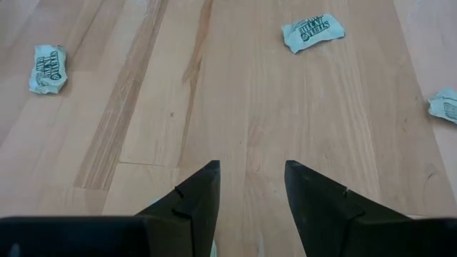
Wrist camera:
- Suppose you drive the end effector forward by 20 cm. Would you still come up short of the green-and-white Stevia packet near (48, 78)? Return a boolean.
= False
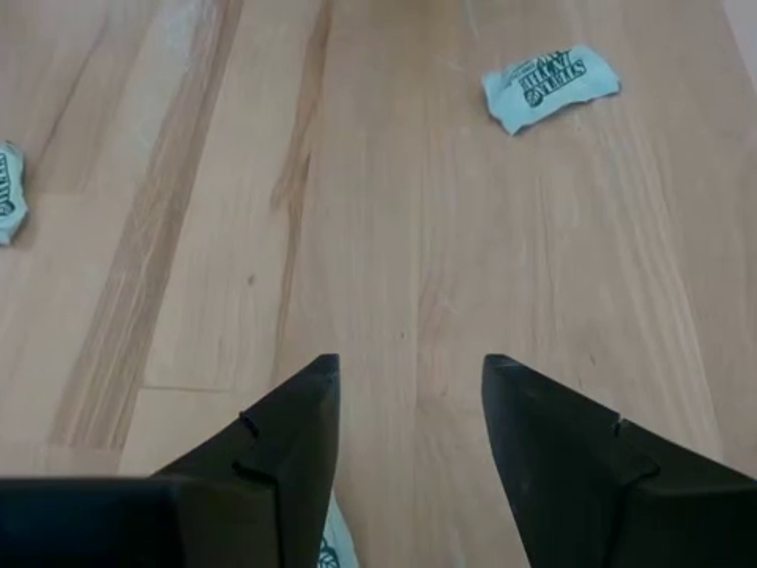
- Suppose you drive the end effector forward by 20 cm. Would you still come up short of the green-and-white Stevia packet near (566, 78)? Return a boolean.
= False
